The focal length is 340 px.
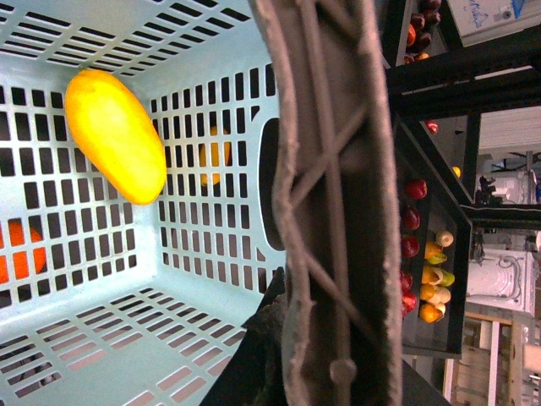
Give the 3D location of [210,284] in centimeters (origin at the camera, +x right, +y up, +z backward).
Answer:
(-5.6, -7.2, -31.7)

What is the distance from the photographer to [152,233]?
1.162 ft

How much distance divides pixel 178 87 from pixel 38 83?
106mm

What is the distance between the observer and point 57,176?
0.275 m

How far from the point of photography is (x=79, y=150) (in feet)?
0.940

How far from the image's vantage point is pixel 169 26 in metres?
0.220

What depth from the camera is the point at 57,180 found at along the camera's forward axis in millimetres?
276

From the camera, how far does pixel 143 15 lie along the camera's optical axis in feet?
0.667

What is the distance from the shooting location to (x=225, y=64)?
26.5cm

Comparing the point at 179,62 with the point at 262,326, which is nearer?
the point at 262,326

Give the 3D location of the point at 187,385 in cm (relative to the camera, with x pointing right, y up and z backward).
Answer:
(-5.5, -11.7, -22.1)

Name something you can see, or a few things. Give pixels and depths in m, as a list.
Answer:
- mango [114,136]: 0.259 m
- basket [210,254]: 0.311 m

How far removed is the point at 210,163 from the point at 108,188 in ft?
0.336

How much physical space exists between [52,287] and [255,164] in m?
0.200

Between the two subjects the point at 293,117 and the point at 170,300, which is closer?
the point at 293,117

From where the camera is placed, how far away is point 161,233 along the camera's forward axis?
351 millimetres

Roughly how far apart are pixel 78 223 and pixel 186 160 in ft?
0.358

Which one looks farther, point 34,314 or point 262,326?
point 34,314
